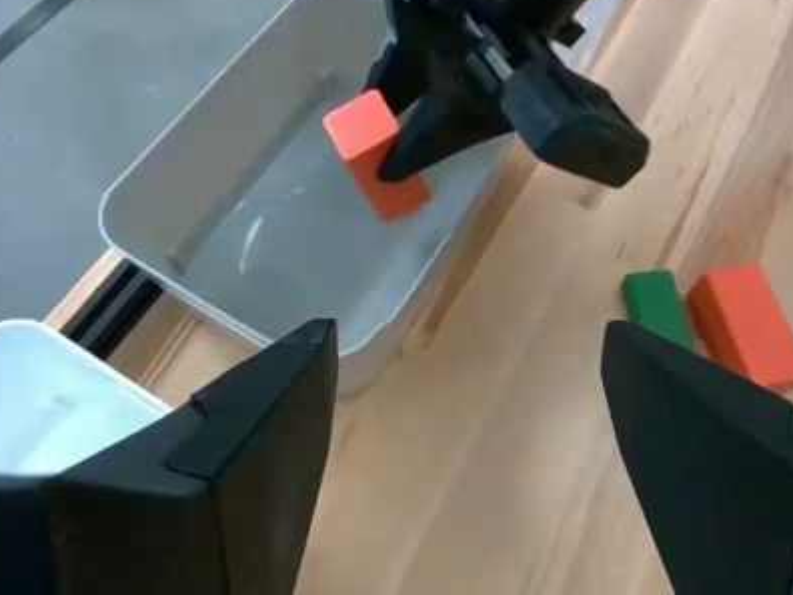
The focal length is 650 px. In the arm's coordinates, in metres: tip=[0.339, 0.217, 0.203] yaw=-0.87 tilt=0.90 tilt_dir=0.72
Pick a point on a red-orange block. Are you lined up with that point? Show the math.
Red-orange block: pixel (363, 127)
Spot straight below the gripper: (462, 526)
Offset right in the image ≈ -0.042 m
Offset up in the image ≈ 0.162 m
Image right, in the arm's axes = (cos(yaw), sin(yaw)) = (cos(-0.87), sin(-0.87)) = (0.645, -0.764)
Image up, in the arm's axes = (-sin(yaw), cos(yaw)) = (0.764, 0.645)
Move = offset right × image right + offset up × image up = -0.042 × (0.645, -0.764) + 0.162 × (0.764, 0.645) = (0.097, 0.137) m
New position = tip + move = (0.339, 0.217) + (0.097, 0.137) = (0.436, 0.354) m
Length of the move = √(0.097² + 0.137²) = 0.168 m
Lined up (within 0.02 m)? 0.168 ≥ 0.02, so no
